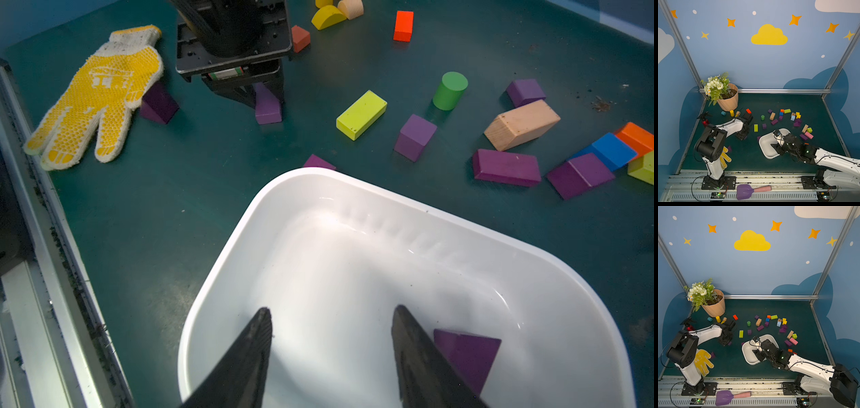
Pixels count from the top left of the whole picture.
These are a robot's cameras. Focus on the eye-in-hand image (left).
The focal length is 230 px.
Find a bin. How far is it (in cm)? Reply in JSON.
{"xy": [319, 176], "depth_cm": 18.7}
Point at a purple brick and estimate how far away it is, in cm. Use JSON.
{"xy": [157, 104], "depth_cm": 28.0}
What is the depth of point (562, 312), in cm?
15.7
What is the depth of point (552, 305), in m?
0.162
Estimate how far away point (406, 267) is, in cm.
21.4
